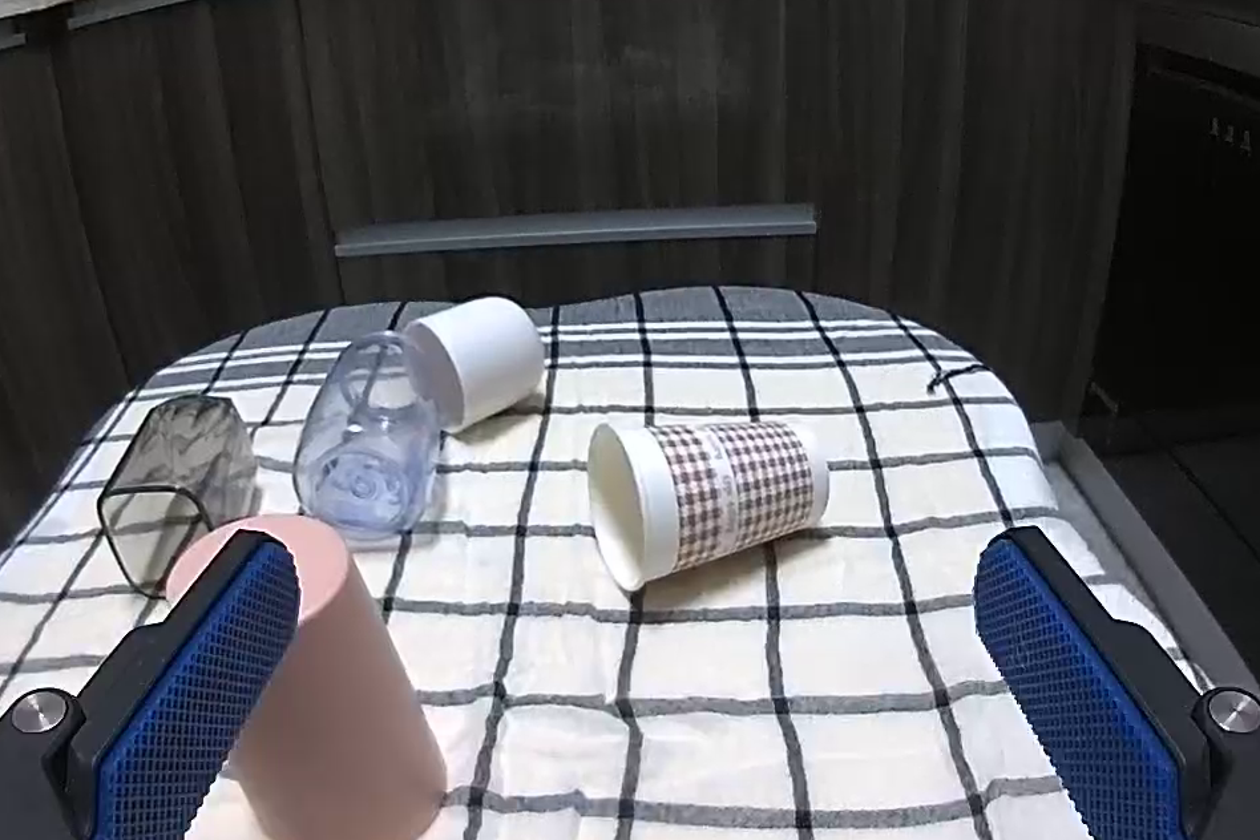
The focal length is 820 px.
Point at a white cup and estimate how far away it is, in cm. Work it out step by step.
Location: (479, 351)
Edge pixels: (453, 307), (500, 411)
Size in pixels = √((500 - 453)² + (411 - 307)²) = 114 px
Real size ≈ 6.5 cm
Depth = focal length · real size / size in pixels = 820 · 6.5 / 114 = 46.8 cm
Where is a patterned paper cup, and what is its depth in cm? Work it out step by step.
Location: (678, 495)
Edge pixels: (707, 423), (708, 560)
Size in pixels = √((708 - 707)² + (560 - 423)²) = 137 px
Real size ≈ 5.8 cm
Depth = focal length · real size / size in pixels = 820 · 5.8 / 137 = 34.7 cm
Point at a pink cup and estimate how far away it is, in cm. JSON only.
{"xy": [339, 764], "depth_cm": 20.3}
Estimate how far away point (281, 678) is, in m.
0.19
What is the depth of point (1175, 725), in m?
0.06
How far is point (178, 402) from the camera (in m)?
0.38
